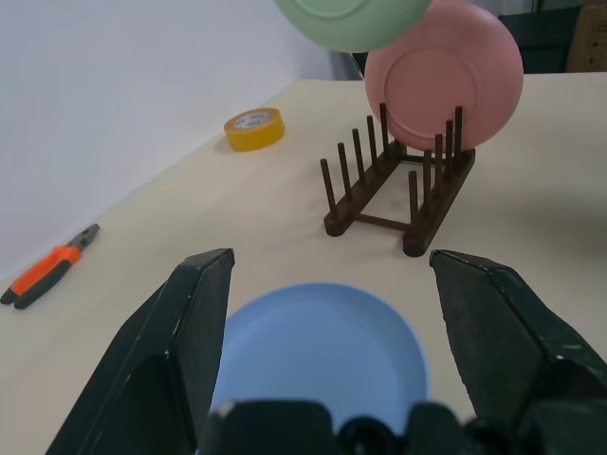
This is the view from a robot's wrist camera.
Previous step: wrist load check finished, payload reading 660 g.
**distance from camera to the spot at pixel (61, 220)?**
around 21.9 in

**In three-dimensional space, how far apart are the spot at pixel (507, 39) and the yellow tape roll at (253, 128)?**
around 15.9 in

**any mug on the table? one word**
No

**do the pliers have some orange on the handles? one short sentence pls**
Yes, the handles are orange and black.

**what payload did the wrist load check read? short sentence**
The load check read 660 g.

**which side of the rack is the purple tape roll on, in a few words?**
Left of it, but the tape's yellow

